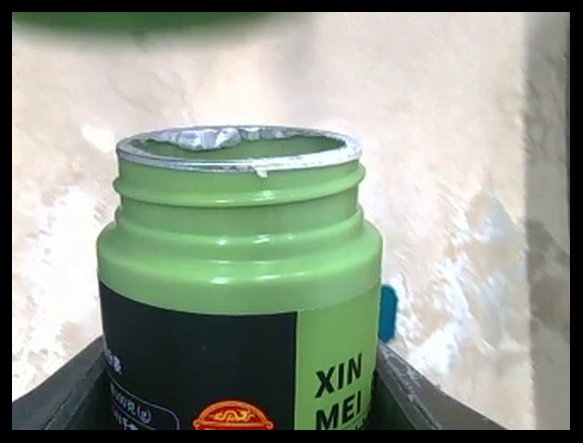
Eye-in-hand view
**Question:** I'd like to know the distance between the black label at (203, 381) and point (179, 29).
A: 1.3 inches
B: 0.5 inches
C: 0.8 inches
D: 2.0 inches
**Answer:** D

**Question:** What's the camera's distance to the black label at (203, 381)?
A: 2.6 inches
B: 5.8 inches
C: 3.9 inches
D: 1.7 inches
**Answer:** C

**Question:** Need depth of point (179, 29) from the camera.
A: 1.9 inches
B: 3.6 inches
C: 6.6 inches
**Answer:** B

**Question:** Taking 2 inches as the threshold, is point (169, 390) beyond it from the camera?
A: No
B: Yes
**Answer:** B

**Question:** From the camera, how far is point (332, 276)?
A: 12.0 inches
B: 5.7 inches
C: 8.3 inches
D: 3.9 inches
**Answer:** D

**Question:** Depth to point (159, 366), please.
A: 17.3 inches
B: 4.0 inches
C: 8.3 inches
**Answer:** B

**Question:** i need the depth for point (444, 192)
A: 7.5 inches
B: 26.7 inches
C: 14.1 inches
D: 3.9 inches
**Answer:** C

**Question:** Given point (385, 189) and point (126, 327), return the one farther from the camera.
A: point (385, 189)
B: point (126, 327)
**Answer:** A

